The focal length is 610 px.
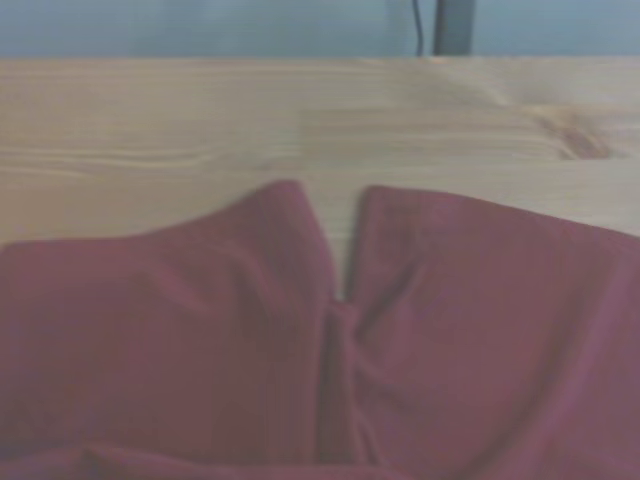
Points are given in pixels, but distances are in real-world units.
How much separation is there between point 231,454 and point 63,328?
9.8cm

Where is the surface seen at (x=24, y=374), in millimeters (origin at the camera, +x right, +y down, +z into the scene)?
(-131, 59, 278)

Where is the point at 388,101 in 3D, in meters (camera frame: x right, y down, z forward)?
(0.044, -0.089, 0.387)

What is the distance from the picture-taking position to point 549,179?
0.379 metres

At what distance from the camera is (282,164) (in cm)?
35.6

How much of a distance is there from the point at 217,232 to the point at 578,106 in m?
0.253

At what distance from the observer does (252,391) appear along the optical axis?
28.5cm

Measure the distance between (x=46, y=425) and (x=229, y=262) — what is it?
11.2 cm

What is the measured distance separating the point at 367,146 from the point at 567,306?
144 millimetres

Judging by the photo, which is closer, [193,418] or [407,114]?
[193,418]

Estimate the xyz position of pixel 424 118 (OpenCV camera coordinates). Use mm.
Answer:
(66, -78, 386)

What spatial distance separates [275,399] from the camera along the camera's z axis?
28.4 cm

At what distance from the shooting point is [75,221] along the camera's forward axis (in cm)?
32.4

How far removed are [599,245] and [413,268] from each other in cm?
11.1

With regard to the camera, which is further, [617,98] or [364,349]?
[617,98]

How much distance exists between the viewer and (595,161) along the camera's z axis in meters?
0.390

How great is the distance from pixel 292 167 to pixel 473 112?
0.414ft

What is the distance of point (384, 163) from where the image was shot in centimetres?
36.6

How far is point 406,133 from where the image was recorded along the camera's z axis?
379 millimetres

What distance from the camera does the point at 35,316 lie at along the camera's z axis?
0.950ft

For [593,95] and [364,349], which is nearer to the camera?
[364,349]
